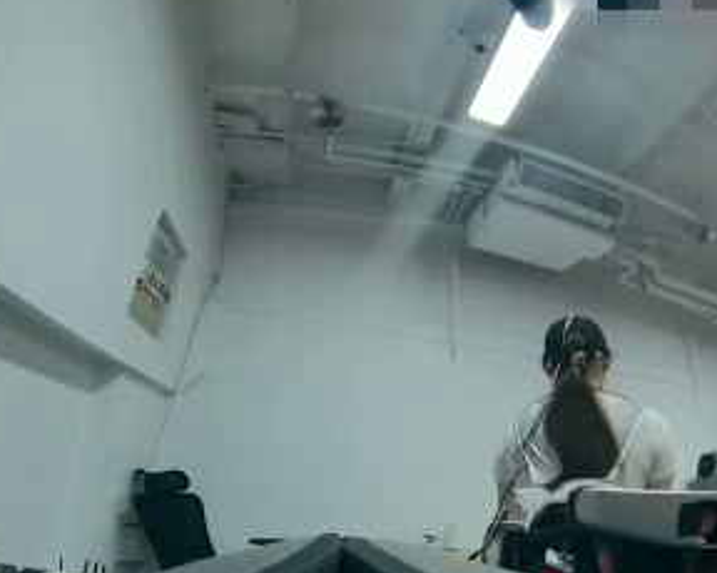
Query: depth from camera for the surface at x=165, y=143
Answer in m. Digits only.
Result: 1.63
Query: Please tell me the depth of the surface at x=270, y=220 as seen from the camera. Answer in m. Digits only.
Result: 2.89
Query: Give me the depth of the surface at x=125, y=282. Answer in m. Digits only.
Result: 1.44
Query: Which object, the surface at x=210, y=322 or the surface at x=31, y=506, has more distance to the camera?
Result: surface at x=210, y=322
